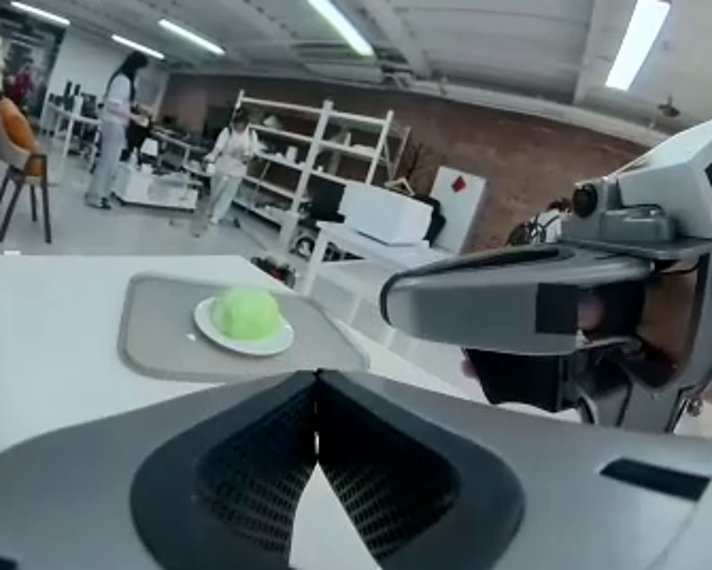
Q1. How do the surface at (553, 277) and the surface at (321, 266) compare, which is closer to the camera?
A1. the surface at (553, 277)

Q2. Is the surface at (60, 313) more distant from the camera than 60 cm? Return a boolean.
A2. false

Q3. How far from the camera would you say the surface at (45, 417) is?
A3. 20.6 cm

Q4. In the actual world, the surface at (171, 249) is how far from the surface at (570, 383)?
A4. 290.1 cm

